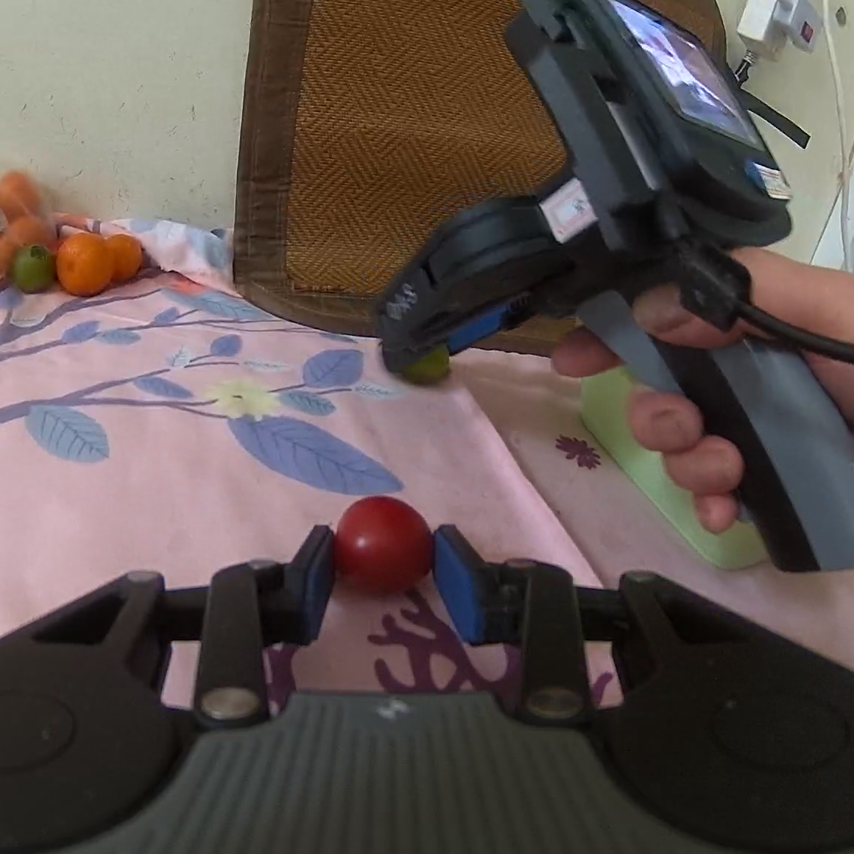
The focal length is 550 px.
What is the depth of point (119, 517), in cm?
16.1
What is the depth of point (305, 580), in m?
0.111
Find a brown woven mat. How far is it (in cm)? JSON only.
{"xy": [438, 126], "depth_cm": 34.7}
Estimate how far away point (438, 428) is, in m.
0.252
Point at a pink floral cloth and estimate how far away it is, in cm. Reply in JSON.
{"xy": [85, 495], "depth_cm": 16.4}
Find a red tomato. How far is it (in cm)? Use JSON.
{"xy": [383, 551], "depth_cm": 14.1}
